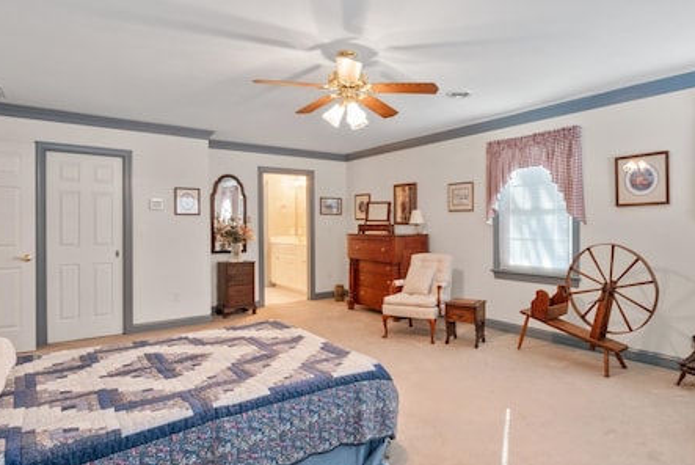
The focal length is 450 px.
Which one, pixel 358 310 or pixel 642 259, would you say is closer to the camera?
pixel 642 259

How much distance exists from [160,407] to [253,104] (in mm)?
3384

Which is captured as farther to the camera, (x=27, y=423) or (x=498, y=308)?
(x=498, y=308)

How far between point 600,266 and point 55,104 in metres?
5.61

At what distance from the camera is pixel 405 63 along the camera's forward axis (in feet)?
11.2

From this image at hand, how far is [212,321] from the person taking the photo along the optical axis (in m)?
6.24

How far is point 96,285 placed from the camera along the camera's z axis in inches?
215

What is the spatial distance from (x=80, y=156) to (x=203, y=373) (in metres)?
3.95

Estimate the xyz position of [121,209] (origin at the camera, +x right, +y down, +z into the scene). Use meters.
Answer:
(-2.52, -0.26, 5.58)

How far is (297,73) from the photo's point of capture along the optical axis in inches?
145

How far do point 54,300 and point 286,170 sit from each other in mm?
3438

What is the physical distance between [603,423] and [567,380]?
769mm

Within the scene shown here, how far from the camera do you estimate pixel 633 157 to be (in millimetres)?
3865

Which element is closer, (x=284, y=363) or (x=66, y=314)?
(x=284, y=363)

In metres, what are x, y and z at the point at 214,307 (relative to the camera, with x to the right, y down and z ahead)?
(-1.83, 1.06, 6.74)

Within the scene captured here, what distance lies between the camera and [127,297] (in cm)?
561

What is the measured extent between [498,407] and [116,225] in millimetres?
4601

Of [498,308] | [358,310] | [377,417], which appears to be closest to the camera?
[377,417]

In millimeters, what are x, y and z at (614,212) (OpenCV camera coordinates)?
(2565, -187, 4051)

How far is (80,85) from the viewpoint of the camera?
4266 mm

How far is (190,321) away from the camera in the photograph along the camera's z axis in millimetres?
6034

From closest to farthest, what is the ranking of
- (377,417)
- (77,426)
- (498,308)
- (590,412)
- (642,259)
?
(77,426) < (377,417) < (590,412) < (642,259) < (498,308)

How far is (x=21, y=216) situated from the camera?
16.4 feet
